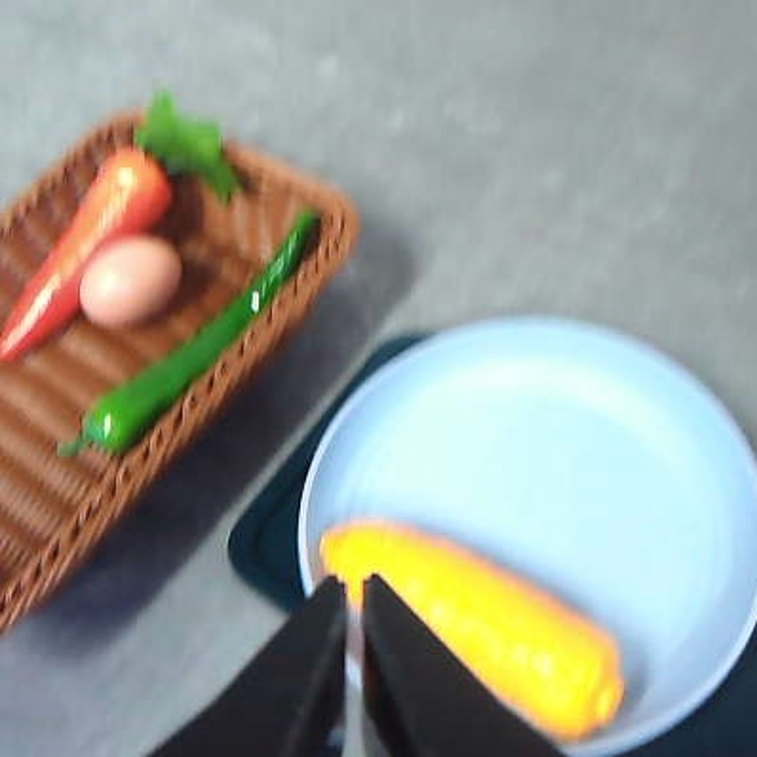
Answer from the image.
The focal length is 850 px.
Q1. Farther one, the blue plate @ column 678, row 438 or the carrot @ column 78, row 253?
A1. the carrot

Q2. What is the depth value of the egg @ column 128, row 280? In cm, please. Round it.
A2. around 47 cm

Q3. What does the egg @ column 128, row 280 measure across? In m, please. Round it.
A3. around 0.06 m

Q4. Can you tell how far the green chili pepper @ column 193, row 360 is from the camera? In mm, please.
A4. around 444 mm

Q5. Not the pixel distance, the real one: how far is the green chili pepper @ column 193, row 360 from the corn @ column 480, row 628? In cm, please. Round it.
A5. around 20 cm

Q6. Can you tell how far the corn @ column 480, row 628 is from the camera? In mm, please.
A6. around 336 mm

